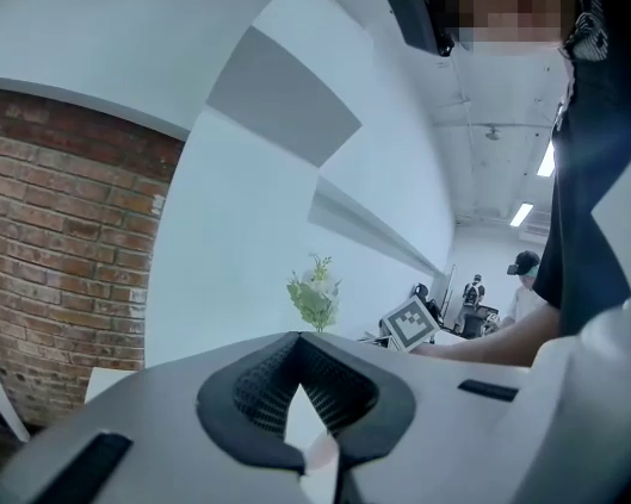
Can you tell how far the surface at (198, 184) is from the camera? 34.2 cm.
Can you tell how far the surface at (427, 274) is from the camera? 243.5 cm.
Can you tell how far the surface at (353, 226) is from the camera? 99.2 cm.
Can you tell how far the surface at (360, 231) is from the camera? 104.9 cm.
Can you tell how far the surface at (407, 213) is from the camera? 121.7 cm.
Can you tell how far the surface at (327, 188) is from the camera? 70.6 cm.
